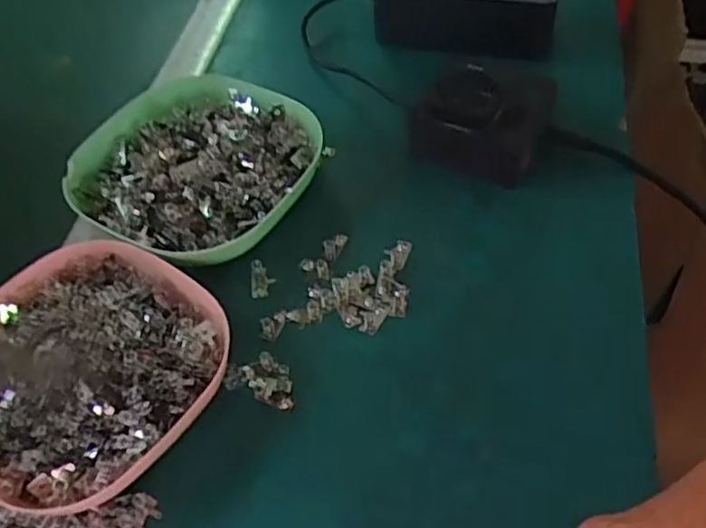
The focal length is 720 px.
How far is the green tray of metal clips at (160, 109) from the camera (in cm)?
45.3
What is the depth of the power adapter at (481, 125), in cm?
44.4
